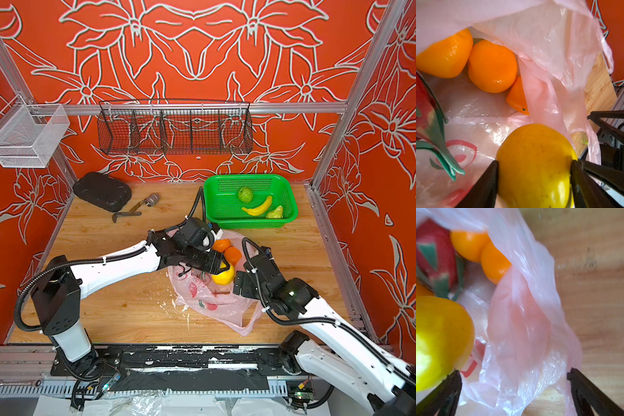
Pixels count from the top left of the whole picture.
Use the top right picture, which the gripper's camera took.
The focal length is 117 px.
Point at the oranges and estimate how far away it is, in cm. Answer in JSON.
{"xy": [491, 66], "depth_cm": 15.8}
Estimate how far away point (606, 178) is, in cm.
10.3
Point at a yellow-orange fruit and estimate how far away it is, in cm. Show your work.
Pixel: (536, 149)
Endpoints: (498, 166), (570, 166)
Apparent span = 570 - 498 = 72 px
Physical span: about 5.4 cm
Depth = focal length * physical span / apparent span = 117 * 5.4 / 72 = 8.8 cm
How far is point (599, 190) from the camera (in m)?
0.066
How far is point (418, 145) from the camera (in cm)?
11.9
